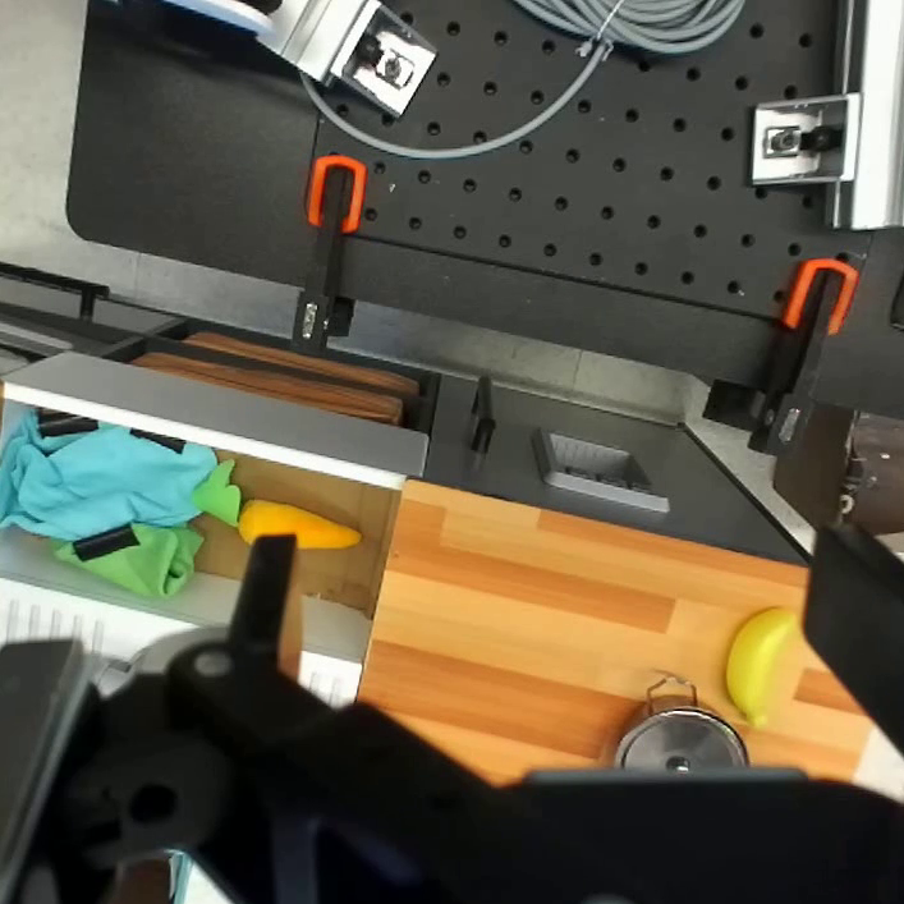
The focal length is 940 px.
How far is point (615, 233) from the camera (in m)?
0.54
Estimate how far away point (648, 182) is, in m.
0.53
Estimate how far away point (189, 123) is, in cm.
55.1
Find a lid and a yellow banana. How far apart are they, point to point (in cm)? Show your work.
Lid: at (680, 743), depth ≈ 73.9 cm
Yellow banana: at (765, 634), depth ≈ 70.9 cm
Offset in the image plane ≈ 10.6 cm
Depth offset = 73.9 - 70.9 = 3.0 cm
Distance = sqrt(offset in the image plane^2 + depth offset^2) = sqrt(10.6^2 + 3.0^2) = 11.0 cm
